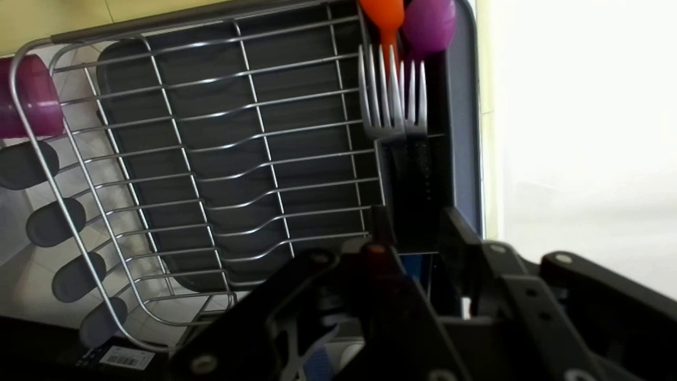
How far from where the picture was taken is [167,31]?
0.361 meters

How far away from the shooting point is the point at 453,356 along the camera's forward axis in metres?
0.074

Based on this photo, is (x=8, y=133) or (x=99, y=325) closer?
(x=8, y=133)

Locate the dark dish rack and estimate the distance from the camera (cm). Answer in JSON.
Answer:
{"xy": [259, 116], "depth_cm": 38.9}

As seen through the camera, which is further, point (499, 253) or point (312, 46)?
point (312, 46)

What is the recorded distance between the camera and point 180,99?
15.46 inches

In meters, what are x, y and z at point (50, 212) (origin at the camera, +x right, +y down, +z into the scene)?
(-0.273, 0.020, 0.365)

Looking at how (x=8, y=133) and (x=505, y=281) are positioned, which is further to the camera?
(x=8, y=133)

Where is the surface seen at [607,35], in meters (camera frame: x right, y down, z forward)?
(0.359, -0.211, 0.523)

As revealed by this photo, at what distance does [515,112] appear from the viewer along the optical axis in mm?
572

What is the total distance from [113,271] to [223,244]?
0.124 meters

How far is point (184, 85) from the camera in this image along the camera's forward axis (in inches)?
13.77

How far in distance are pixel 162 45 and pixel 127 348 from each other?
0.447 meters

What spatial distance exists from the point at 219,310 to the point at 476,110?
0.376 m

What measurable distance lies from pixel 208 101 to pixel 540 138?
47.3cm

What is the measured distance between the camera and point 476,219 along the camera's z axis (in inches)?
16.04

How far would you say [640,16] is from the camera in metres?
0.511

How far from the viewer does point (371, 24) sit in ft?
0.820
